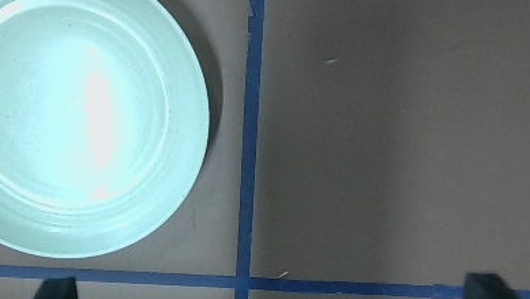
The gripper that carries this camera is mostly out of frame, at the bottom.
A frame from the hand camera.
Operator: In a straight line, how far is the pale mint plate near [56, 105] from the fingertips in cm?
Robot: 29.7
